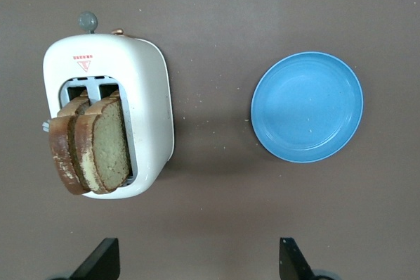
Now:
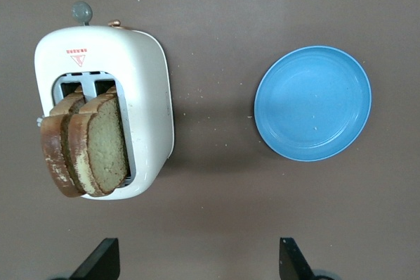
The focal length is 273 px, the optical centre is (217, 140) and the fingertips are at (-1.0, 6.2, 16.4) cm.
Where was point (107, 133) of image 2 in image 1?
[110, 133]
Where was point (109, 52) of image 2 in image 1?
[113, 58]
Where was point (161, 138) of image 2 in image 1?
[161, 140]
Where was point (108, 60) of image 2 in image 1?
[112, 65]
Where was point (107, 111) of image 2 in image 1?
[110, 113]
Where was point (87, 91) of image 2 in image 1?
[92, 95]
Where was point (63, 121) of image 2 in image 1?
[70, 122]
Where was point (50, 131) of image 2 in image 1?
[57, 130]
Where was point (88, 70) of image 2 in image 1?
[93, 74]
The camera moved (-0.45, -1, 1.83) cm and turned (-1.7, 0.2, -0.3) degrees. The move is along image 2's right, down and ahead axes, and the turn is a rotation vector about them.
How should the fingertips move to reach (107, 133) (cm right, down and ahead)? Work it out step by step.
Same point in image 1: (110, 133)
Lens distortion: small
Corrected for the turn = (110, 133) rotated by (1.7, -0.2, 0.3) degrees = (109, 124)
Disparity in y = 124 − 133 = -9 px, too small to triangulate
Estimated depth ≈ 31.2 cm
Right of the camera = (x − centre x) × depth / focal length = (107 − 217) × 31.2 / 273 = -12.6 cm
Down from the camera = (y − centre y) × depth / focal length = (133 − 140) × 31.2 / 273 = -0.8 cm
Offset = (right, down, depth) − fingertips = (-12.6, -0.8, 31.2) − (-1.0, 6.2, 16.4) = (-11.6, -7.0, 14.8) cm
Would closing now pinch that exact spot? no
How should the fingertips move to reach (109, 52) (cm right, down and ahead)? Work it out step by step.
Same point in image 1: (113, 58)
Lens distortion: small
Corrected for the turn = (113, 58) rotated by (1.7, -0.2, 0.3) degrees = (111, 48)
Disparity in y = 48 − 52 = -4 px, too small to triangulate
Estimated depth ≈ 30.7 cm
Right of the camera ≈ -12.3 cm
Down from the camera ≈ -9.9 cm
Offset = (right, down, depth) − fingertips = (-12.3, -9.9, 30.7) − (-1.0, 6.2, 16.4) = (-11.3, -16.1, 14.3) cm
Would closing now pinch that exact spot? no
